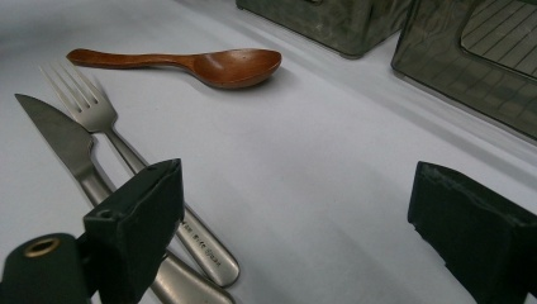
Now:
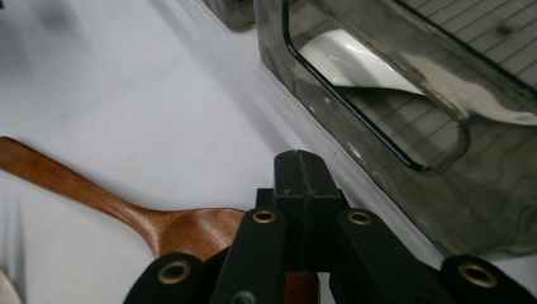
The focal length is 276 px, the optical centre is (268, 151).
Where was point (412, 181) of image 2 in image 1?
[319, 15]
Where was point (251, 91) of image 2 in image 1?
[232, 18]
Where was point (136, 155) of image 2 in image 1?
[166, 49]
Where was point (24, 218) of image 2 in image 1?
[101, 81]
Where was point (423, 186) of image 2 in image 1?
[324, 12]
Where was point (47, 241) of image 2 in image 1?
[119, 87]
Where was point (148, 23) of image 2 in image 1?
[160, 0]
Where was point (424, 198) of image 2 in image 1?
[326, 20]
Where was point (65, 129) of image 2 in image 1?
[116, 47]
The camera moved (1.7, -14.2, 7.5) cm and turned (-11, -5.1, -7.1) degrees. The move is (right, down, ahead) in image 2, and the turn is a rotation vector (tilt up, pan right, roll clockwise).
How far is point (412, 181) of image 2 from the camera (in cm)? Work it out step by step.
Same point in image 1: (319, 15)
Lens distortion: small
With the camera's turn undone = (319, 15) rotated by (11, 5.1, 7.1) degrees = (376, -53)
Disparity in y = -53 − 181 = -234 px
Pixels from centre = -53 − 151 = -204 px
Depth = (focal length × move down − pixels from centre × move ahead) / disparity = (276 × (-14.2) − (-204) × 7.5) / (-234) = (-3919.2 − (-1530)) / (-234) = -2389.2 / (-234) = 10.2 cm
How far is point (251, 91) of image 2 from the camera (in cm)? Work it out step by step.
Same point in image 1: (232, 18)
Lens distortion: small
With the camera's turn undone = (232, 18) rotated by (11, 5.1, 7.1) degrees = (276, -56)
Disparity in y = -56 − 91 = -147 px
Pixels from centre = -56 − 151 = -207 px
Depth = (focal length × move down − pixels from centre × move ahead) / disparity = (276 × (-14.2) − (-207) × 7.5) / (-147) = (-3919.2 − (-1552.5)) / (-147) = -2366.7 / (-147) = 16.1 cm
